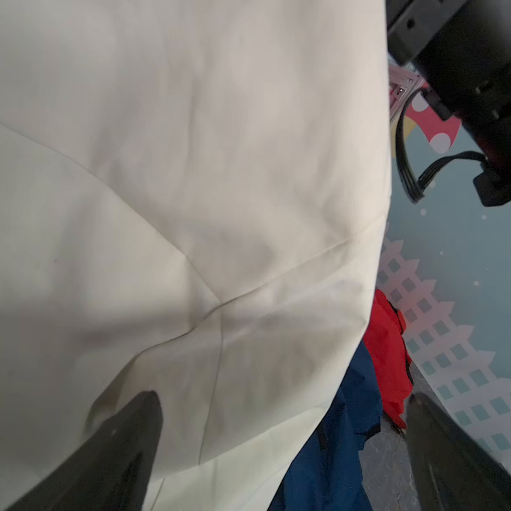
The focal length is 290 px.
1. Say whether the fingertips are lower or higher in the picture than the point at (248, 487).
Higher
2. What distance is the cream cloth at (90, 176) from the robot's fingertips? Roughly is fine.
About 0.11 metres
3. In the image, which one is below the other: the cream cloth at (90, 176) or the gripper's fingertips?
The gripper's fingertips
